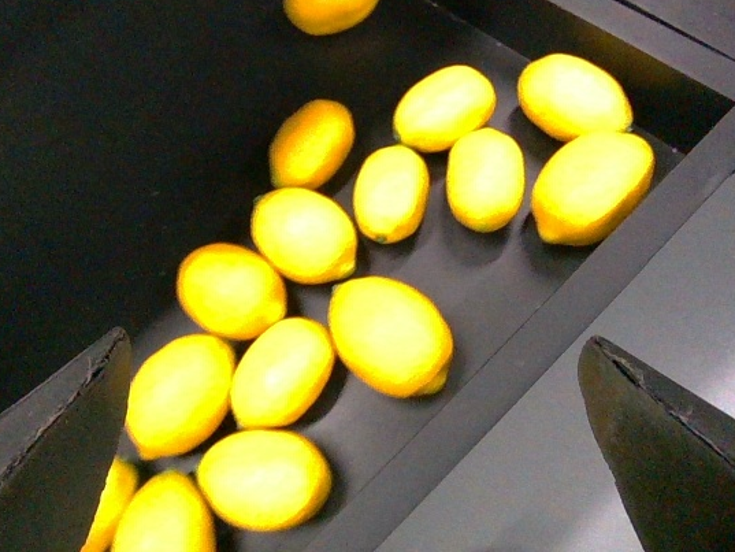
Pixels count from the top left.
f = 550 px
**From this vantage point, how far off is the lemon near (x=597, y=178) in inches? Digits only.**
13.2

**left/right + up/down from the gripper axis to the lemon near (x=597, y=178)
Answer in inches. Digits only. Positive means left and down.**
(-6.7, 2.8)

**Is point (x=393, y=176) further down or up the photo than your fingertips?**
up

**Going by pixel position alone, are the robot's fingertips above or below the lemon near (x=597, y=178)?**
below

